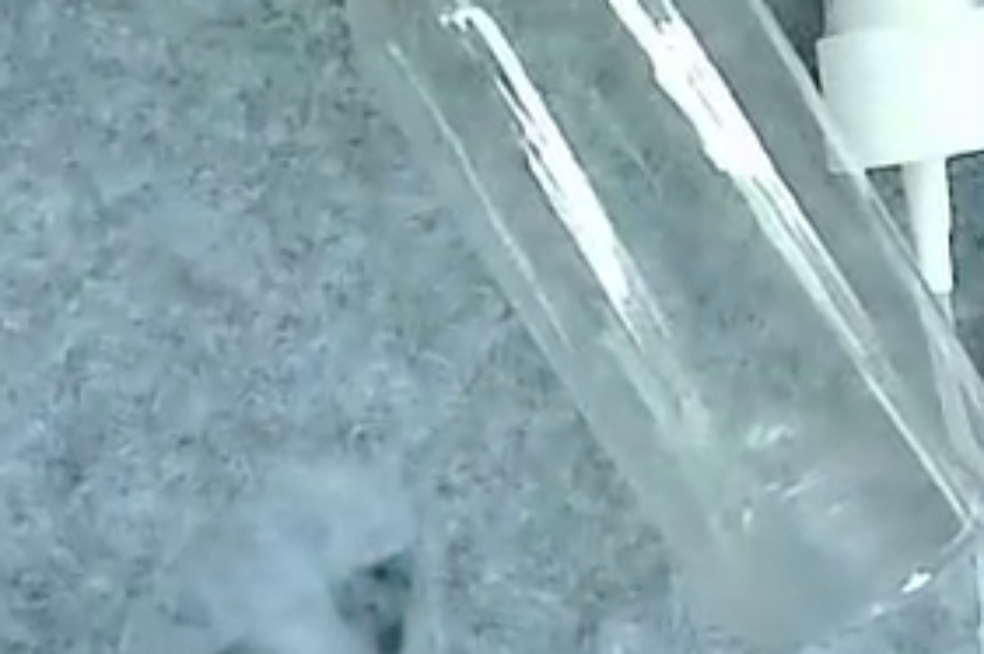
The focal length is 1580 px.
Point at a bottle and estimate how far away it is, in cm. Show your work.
Position in the image: (656, 215)
Edges: (473, 249), (795, 58)
Size in pixels = sqrt((795 - 473)^2 + (249 - 58)^2) = 374 px
Real size: about 4.8 cm
Distance from the camera = focal length * real size / size in pixels = 1580 * 4.8 / 374 = 20.3 cm
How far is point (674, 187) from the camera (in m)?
0.204
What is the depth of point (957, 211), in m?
0.210
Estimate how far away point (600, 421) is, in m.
0.208
